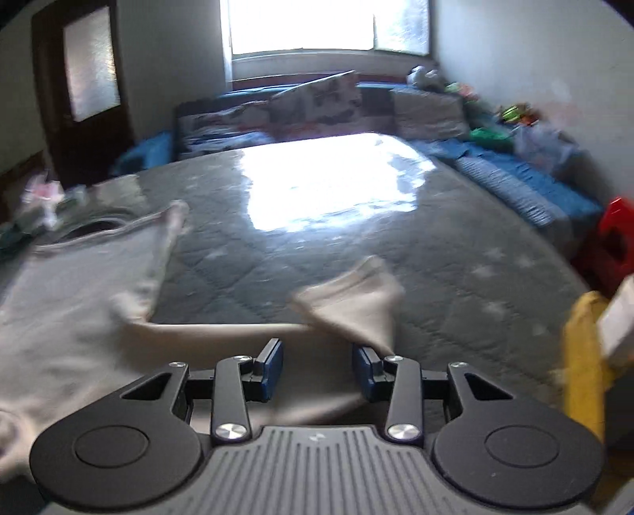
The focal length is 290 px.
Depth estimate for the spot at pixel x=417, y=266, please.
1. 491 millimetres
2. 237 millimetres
2. 237 millimetres
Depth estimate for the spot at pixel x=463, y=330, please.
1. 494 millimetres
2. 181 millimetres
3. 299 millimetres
2. 181 millimetres
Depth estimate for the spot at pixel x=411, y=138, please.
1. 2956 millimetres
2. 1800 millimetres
2. 1800 millimetres
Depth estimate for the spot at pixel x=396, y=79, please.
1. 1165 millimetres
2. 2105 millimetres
2. 2105 millimetres
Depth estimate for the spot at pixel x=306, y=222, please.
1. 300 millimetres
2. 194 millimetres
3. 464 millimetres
1. 300 millimetres
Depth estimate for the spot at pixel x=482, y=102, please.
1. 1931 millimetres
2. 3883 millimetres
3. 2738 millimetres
1. 1931 millimetres
